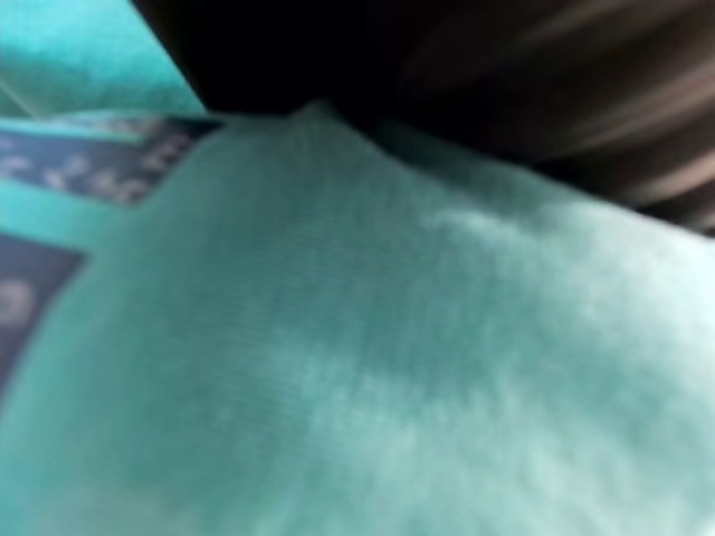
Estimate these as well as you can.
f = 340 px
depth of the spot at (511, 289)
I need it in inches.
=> 2.3 in
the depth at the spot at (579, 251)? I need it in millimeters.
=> 62 mm
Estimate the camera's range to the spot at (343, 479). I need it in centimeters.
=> 4.6 cm
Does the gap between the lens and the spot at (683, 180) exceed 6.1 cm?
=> Yes
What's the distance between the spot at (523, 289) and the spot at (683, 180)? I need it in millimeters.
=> 55 mm
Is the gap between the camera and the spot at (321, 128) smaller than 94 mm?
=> Yes
